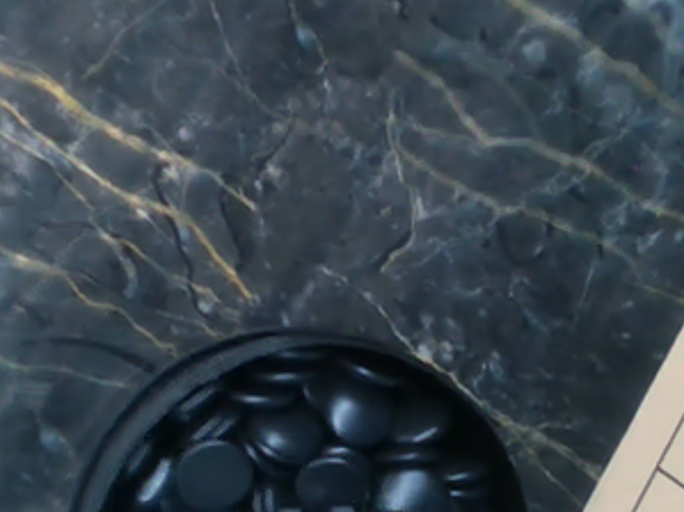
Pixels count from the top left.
What's the depth to pixel x=575, y=72? Answer: 36.0cm
So how far away from us is pixel x=364, y=332 in this picture? Answer: 33.6cm
From the camera, how far is pixel x=502, y=21? Answer: 35.2cm
